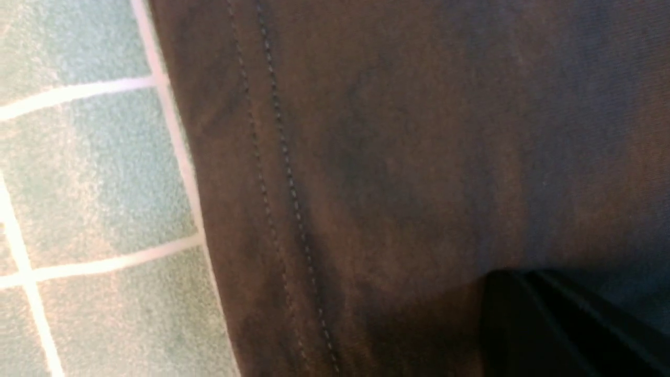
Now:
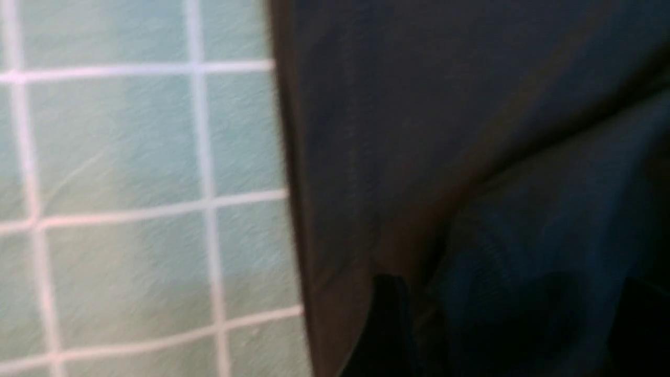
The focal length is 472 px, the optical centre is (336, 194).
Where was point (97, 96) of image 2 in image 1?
out of view
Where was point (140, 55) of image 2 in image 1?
out of view
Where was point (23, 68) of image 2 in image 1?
out of view
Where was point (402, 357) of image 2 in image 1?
on the gripper
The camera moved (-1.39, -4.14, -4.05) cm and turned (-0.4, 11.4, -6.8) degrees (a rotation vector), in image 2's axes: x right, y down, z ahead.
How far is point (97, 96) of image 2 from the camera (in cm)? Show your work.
Match in image 1: out of view, so can't triangulate
Depth by eye ≈ 12.8 cm
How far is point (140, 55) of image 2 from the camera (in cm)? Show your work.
Match in image 1: out of view, so can't triangulate
Depth by eye ≈ 12.9 cm
